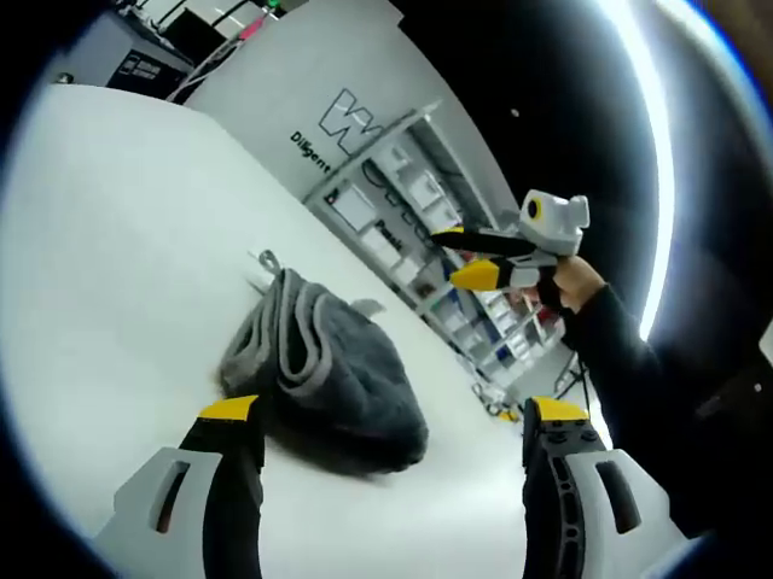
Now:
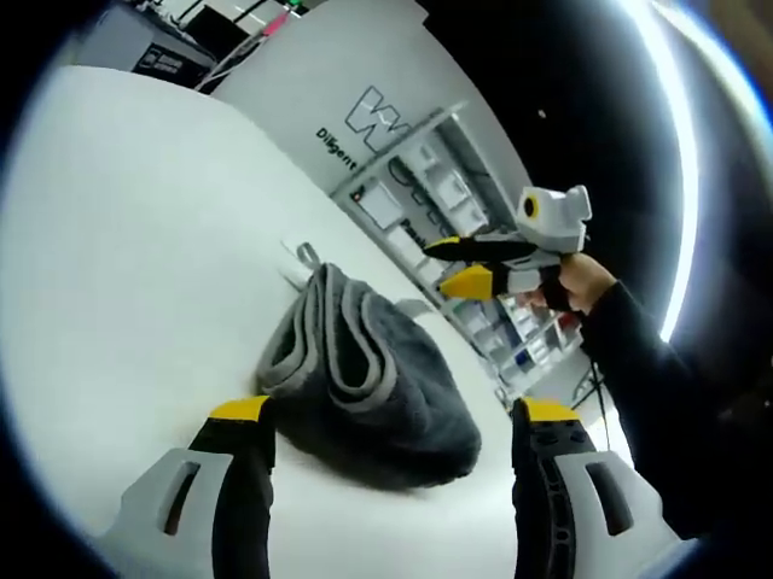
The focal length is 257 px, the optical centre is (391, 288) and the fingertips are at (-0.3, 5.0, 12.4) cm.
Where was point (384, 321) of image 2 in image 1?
[336, 319]
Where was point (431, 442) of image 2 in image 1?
[372, 426]
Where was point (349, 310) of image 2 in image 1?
[302, 310]
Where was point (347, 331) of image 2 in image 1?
[296, 327]
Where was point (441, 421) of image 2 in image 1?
[381, 407]
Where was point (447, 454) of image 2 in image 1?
[391, 439]
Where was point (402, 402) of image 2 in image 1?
[336, 387]
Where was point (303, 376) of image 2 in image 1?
[256, 366]
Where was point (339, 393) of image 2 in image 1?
[285, 380]
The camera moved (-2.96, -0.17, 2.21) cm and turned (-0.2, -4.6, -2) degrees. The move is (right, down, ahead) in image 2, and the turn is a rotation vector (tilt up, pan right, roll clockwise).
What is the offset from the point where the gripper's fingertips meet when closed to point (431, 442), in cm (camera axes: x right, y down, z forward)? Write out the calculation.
In image 1: (372, 426)
Lens distortion: too large to triangulate
Estimated depth ≈ 14.1 cm
Right of the camera ≈ 2.6 cm
Down from the camera ≈ 9.8 cm
Offset = (right, down, depth) − fingertips = (2.6, 9.8, 14.1) − (-0.3, 5.0, 12.4) = (2.9, 4.8, 1.7) cm
Is that point where the fingertips would close? no
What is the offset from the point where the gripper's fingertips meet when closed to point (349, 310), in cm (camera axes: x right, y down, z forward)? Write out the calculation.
In image 1: (302, 310)
Lens distortion: too large to triangulate
Estimated depth ≈ 20.7 cm
Right of the camera = (x − centre x) × depth / focal length = (349 − 391) × 20.7 / 257 = -3.4 cm
Down from the camera = (y − centre y) × depth / focal length = (310 − 288) × 20.7 / 257 = 1.8 cm
Offset = (right, down, depth) − fingertips = (-3.4, 1.8, 20.7) − (-0.3, 5.0, 12.4) = (-3.1, -3.2, 8.3) cm
Is that point where the fingertips would close? no
